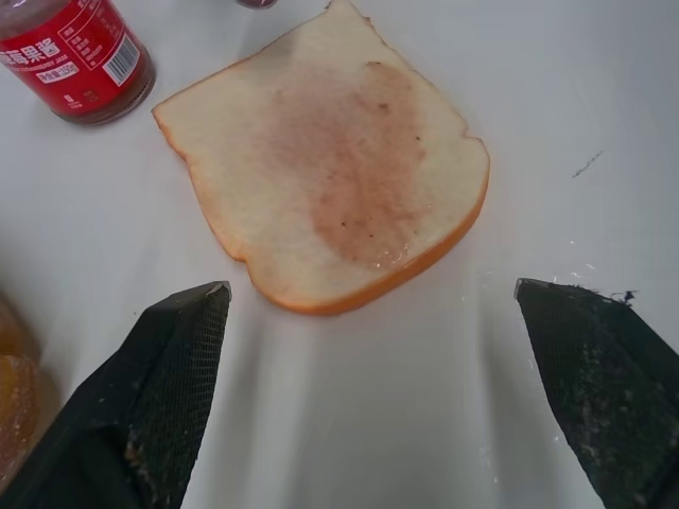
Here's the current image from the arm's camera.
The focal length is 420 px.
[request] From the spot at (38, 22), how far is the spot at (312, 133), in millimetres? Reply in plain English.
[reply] I get 120 millimetres.
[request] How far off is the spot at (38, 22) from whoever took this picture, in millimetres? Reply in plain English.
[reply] I'd estimate 168 millimetres.
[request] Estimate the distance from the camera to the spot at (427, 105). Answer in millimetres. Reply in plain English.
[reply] 164 millimetres.
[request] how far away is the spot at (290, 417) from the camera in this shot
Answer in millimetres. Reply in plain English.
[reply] 139 millimetres from the camera.
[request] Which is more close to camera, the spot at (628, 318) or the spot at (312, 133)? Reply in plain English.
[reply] The spot at (628, 318).
